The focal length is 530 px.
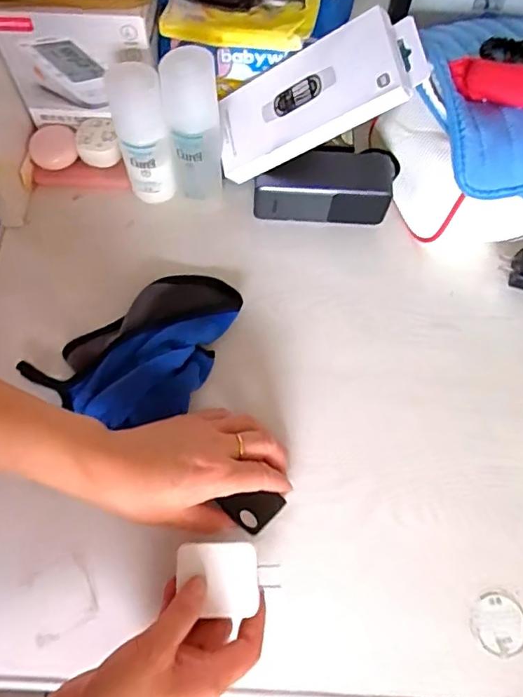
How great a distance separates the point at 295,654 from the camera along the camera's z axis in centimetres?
40.8

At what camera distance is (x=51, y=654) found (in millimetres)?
398

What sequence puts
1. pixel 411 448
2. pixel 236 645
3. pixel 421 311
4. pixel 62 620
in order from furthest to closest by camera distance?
pixel 421 311
pixel 411 448
pixel 62 620
pixel 236 645

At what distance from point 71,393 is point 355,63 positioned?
0.358 metres

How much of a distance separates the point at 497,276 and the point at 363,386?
0.575 ft

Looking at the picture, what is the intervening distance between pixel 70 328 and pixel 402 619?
0.365 metres

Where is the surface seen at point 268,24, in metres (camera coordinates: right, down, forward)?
(0.006, -0.281, 0.443)

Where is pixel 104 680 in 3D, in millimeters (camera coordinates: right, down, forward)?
(-89, 186, 312)

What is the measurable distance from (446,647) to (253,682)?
5.64 inches

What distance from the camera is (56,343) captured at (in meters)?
0.483

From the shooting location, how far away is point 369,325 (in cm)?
50.7

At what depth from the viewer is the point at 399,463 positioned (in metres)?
0.459

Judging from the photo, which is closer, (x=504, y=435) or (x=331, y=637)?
(x=331, y=637)

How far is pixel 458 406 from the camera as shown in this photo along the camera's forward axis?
48.8 centimetres

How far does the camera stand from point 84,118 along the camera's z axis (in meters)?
0.512

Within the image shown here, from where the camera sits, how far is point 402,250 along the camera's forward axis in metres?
0.532

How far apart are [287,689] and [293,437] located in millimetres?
178

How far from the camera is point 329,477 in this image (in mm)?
454

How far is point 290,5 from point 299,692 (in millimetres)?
536

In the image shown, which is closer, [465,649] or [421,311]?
[465,649]

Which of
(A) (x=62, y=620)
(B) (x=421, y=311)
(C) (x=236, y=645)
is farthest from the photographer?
(B) (x=421, y=311)

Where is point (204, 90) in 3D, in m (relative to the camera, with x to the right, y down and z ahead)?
(-0.044, -0.197, 0.393)

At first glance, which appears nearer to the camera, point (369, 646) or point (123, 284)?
point (369, 646)
